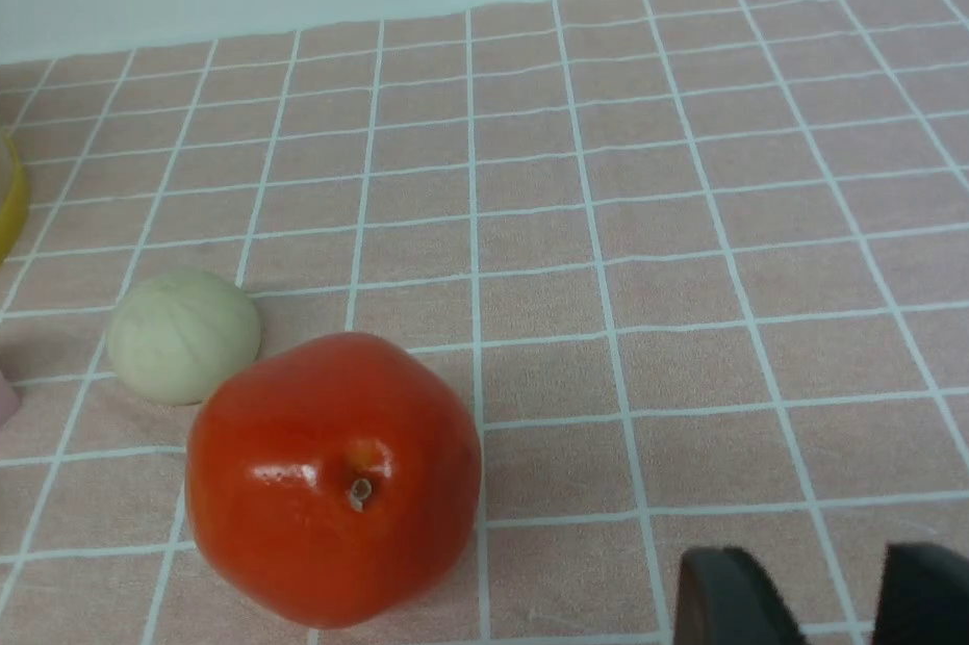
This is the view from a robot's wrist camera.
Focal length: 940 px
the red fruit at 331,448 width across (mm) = 78
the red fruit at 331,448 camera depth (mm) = 227
